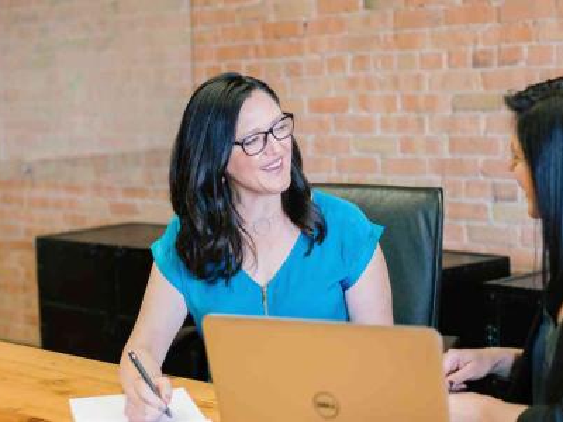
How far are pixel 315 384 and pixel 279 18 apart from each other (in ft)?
9.22

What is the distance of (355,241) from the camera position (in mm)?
2382

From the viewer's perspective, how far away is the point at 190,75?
446 cm

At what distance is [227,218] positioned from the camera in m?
2.36

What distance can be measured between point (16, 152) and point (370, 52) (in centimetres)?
208

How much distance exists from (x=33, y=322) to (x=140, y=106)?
1.34 meters

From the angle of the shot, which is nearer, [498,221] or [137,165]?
[498,221]

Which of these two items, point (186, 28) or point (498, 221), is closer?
point (498, 221)

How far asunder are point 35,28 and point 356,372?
12.9 feet

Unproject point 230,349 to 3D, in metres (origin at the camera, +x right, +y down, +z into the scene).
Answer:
(-0.07, 0.19, 1.54)

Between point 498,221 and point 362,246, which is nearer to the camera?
point 362,246

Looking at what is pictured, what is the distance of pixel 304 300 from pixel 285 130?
357mm

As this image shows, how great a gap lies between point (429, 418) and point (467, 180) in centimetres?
229

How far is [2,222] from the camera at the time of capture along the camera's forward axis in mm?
5412

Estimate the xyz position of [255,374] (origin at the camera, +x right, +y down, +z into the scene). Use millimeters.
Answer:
(-35, 219, 1527)

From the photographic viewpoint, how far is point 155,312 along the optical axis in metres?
2.36

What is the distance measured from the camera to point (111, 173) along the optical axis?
482cm

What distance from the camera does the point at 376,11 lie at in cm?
382

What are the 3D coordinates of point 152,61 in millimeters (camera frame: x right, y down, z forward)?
(-512, -596, 4561)

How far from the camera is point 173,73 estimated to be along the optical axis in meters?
4.51

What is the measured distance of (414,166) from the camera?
3.79 m

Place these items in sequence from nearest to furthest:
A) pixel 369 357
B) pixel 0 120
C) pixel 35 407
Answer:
pixel 369 357
pixel 35 407
pixel 0 120

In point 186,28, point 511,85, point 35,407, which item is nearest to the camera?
point 35,407
